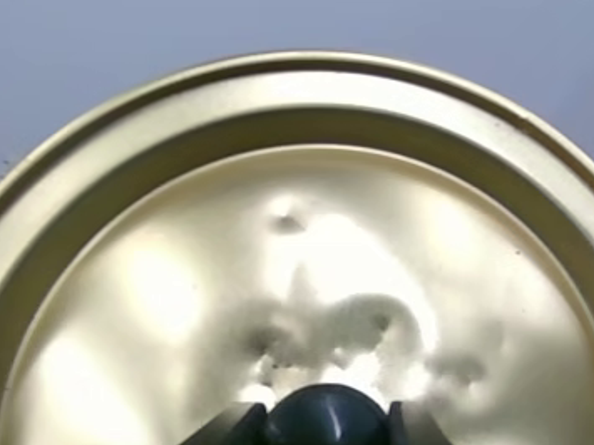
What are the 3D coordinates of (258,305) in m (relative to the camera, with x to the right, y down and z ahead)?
(-0.008, 0.018, 0.147)

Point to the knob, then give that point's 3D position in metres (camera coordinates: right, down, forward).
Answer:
[325, 444], at (0.005, 0.039, 0.114)

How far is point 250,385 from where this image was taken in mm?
142

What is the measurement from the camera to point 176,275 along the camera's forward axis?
5.90 inches

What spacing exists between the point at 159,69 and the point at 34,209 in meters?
0.269

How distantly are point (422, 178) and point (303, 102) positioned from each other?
33mm

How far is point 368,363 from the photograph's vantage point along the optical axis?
0.142 m

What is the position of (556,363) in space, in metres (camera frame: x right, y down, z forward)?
(0.059, 0.032, 0.139)

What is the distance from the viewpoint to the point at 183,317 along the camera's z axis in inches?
5.78

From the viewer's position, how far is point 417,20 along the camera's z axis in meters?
0.423

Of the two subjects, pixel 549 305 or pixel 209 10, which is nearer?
pixel 549 305

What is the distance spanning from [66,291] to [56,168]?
0.089ft

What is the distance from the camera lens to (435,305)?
14.4 cm

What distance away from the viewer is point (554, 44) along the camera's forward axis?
17.78 inches

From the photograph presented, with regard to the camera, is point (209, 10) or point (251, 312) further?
point (209, 10)

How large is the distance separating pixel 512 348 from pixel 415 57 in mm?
324

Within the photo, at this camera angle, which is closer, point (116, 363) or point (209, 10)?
point (116, 363)

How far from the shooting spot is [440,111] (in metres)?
0.149
